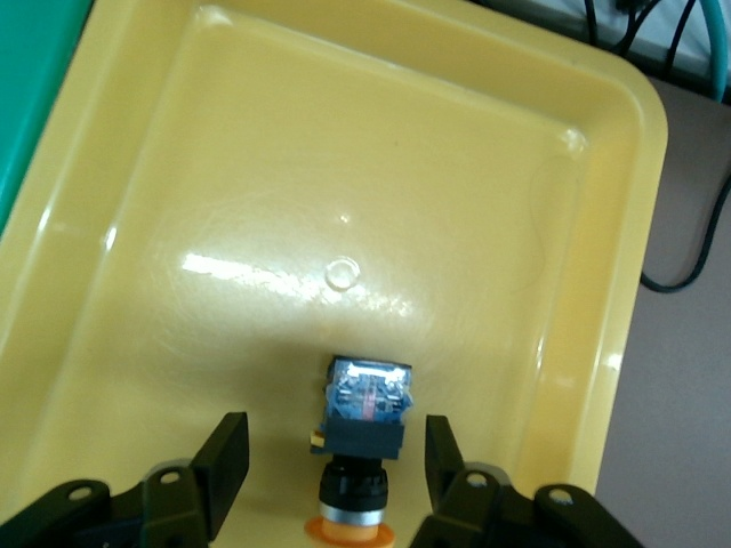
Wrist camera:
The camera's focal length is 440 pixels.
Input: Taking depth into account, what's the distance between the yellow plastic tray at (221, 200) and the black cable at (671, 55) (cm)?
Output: 27.5 cm
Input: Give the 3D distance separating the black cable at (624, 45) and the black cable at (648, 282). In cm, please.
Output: 14.1 cm
